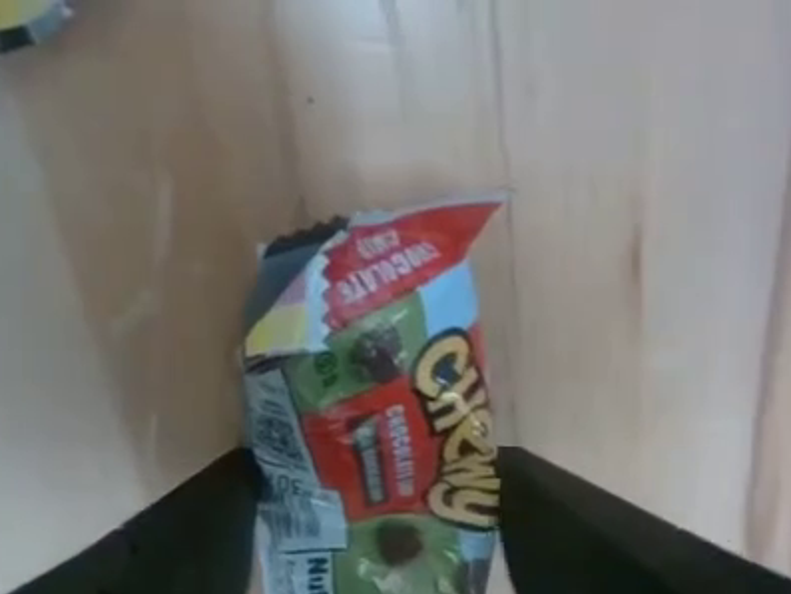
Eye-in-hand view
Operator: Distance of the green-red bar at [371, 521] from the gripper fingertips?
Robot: 15 mm.
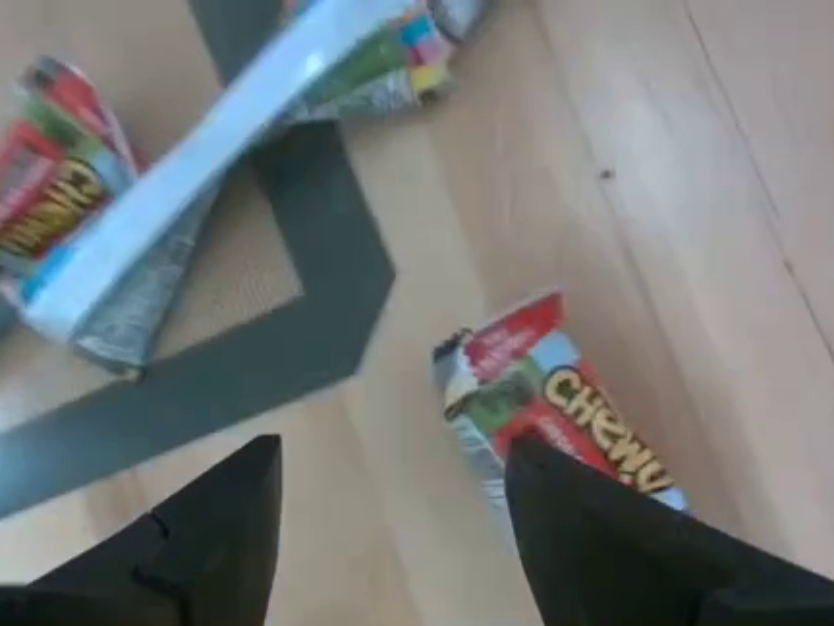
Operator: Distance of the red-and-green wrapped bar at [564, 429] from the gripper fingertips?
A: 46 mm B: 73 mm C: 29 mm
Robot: A
